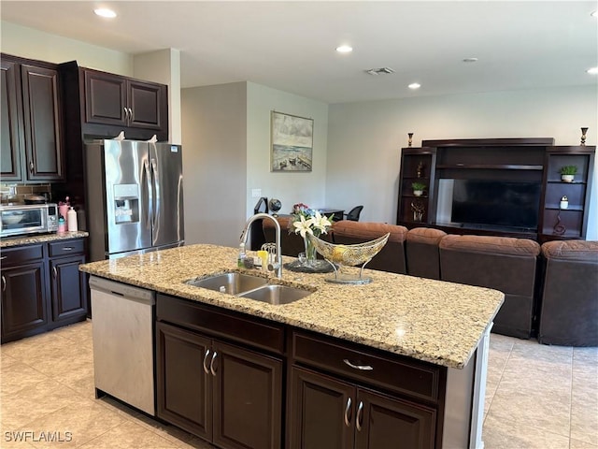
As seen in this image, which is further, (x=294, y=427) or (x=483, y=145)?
(x=483, y=145)

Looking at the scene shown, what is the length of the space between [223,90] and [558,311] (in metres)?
5.13

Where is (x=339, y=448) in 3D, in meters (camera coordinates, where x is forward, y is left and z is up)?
(1.76, -0.17, -0.93)

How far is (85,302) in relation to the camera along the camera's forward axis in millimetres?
4137

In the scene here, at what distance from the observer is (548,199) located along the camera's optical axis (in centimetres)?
620

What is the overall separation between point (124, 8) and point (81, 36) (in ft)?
3.62

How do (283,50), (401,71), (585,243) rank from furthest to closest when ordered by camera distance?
(401,71), (283,50), (585,243)

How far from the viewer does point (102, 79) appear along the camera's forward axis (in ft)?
13.0

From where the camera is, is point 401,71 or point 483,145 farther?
point 483,145

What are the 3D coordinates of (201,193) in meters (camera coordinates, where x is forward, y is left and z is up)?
(6.75, 1.56, 0.50)

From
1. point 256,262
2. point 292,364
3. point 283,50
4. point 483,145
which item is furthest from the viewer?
point 483,145

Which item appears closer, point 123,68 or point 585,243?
point 585,243

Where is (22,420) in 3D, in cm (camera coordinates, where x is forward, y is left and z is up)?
(255, 167, -118)

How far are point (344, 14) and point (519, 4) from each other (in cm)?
129

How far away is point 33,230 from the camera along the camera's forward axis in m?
3.77

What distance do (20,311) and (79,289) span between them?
53cm

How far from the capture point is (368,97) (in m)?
7.40

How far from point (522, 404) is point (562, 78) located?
4630 mm

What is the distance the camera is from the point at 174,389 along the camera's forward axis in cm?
232

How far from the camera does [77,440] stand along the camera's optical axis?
2375 mm

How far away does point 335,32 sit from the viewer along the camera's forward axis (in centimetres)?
383

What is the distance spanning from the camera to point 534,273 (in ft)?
11.8

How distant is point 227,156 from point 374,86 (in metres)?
2.45
